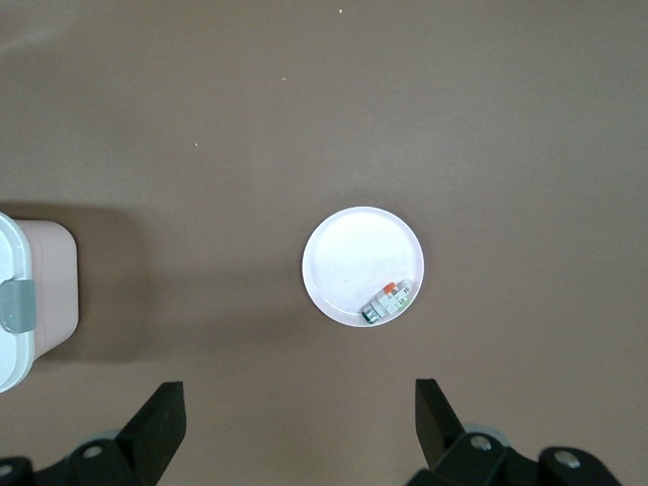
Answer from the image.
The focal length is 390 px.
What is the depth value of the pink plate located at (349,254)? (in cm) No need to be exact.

61 cm or so.

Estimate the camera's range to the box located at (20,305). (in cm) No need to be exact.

About 47 cm.

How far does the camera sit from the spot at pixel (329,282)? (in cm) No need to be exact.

61 cm from the camera.

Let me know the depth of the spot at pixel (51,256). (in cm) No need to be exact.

I'd say 54 cm.

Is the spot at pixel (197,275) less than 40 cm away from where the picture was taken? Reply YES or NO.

NO

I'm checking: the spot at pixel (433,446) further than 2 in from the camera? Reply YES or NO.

YES

